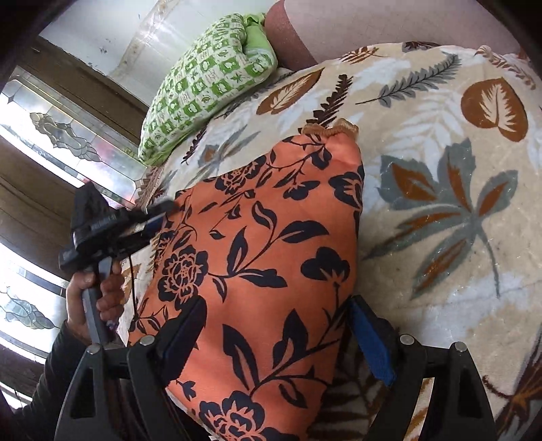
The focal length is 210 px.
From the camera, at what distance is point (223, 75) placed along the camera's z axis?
350mm

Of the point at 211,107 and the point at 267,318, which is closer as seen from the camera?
the point at 267,318

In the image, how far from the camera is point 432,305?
106 mm

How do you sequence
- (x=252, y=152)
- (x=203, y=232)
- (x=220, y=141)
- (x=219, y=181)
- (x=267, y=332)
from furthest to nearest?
1. (x=220, y=141)
2. (x=252, y=152)
3. (x=219, y=181)
4. (x=203, y=232)
5. (x=267, y=332)

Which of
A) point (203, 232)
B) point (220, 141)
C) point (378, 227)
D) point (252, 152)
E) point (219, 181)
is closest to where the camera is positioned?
point (378, 227)

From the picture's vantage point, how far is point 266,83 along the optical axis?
39.6 cm

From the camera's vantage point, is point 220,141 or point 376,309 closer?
point 376,309

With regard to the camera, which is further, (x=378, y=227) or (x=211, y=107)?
(x=211, y=107)

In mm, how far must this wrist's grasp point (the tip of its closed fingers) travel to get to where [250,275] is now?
26

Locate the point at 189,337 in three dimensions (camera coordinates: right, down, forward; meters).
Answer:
(-0.042, 0.048, 0.089)

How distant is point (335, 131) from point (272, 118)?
0.197 meters

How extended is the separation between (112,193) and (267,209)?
1.040m

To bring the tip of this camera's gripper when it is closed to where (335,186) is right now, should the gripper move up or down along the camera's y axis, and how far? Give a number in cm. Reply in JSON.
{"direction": "up", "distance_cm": 7.4}

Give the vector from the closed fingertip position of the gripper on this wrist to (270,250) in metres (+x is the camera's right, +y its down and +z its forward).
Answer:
(-0.004, -0.028, 0.014)

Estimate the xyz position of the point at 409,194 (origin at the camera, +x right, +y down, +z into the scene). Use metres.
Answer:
(0.115, -0.037, 0.147)

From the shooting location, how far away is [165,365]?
6.2 centimetres

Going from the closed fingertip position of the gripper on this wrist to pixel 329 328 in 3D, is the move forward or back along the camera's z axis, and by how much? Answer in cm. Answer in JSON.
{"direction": "back", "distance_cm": 2.0}

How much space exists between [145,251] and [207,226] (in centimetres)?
28.6

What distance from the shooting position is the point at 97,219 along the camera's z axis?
0.566ft

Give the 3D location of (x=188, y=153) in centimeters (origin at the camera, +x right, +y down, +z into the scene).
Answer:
(-23.0, -22.9, 49.3)

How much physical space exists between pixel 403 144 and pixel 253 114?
12.02 inches

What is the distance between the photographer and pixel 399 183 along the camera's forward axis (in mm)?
157

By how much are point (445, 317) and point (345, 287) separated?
0.078 meters

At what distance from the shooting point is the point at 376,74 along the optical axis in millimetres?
223

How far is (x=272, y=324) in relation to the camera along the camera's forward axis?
118mm

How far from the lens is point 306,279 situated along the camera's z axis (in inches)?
4.74

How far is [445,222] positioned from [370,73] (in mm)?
280
